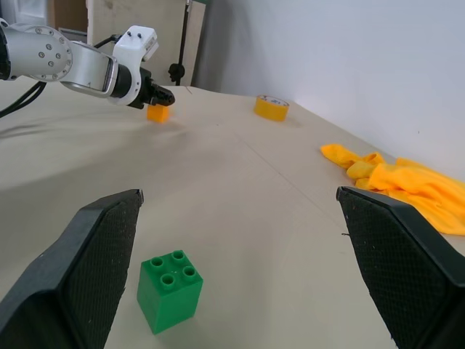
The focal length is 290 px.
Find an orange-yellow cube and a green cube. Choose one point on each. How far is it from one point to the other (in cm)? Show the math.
Orange-yellow cube: at (157, 113), depth ~ 51.3 cm
Green cube: at (170, 281), depth ~ 18.9 cm
Gap across the image ~ 20.1 cm
Depth gap = 51.3 - 18.9 = 32.4 cm
Straight-line distance = sqrt(gap across the image**2 + depth gap**2) = sqrt(20.1**2 + 32.4**2) = 38.1 cm
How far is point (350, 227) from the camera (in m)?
0.096
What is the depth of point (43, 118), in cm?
42.2
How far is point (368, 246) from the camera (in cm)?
8.3
